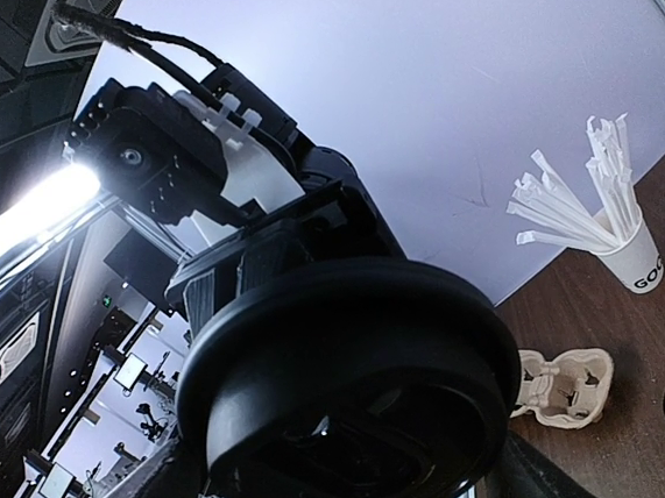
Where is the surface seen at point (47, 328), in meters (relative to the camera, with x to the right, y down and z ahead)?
(-3.030, 0.842, 3.384)

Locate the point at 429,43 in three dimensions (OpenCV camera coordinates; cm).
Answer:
(15.3, -32.7, 55.9)

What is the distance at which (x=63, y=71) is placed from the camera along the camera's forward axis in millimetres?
2182

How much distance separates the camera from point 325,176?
21.1cm

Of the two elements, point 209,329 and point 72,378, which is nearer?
point 209,329

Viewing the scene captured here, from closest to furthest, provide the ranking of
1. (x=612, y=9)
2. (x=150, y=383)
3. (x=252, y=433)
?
(x=252, y=433)
(x=612, y=9)
(x=150, y=383)

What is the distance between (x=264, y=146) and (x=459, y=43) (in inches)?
21.37

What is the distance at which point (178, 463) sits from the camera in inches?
3.00

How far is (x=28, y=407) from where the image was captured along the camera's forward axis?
3.438 meters

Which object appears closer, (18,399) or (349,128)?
(349,128)

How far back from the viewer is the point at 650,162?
1.851ft

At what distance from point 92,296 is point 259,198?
178.78 inches

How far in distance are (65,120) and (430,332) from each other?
11.174 feet

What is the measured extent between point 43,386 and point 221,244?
508.6cm

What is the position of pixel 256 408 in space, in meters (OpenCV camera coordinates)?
(-0.014, 0.029, 0.067)

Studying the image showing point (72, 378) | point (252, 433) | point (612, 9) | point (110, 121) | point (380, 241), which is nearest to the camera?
point (252, 433)

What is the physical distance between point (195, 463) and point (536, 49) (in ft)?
2.260

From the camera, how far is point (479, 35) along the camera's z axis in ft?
1.763

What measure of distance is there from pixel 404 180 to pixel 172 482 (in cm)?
65.7

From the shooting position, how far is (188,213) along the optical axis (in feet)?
0.451

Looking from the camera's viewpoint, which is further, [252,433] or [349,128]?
[349,128]

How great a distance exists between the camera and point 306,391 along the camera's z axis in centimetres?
6.5

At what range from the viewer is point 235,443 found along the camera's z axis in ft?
0.219
